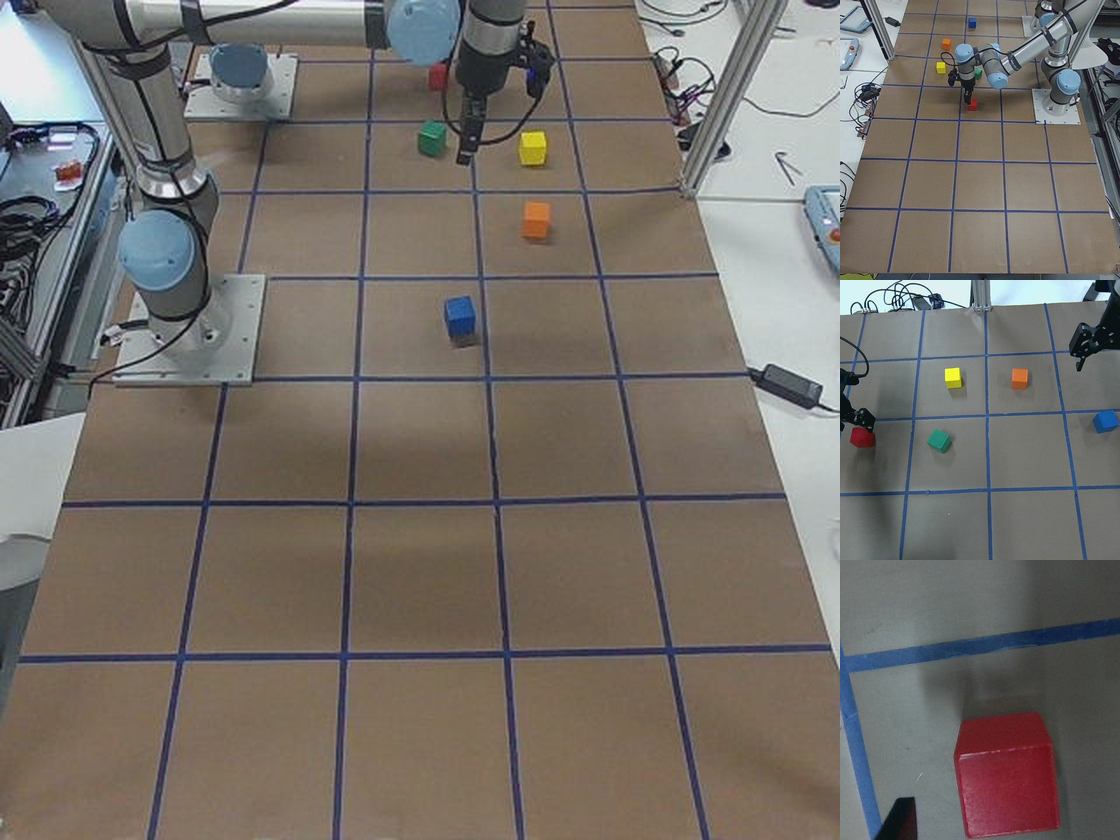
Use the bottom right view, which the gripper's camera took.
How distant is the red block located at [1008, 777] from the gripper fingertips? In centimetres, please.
2.0
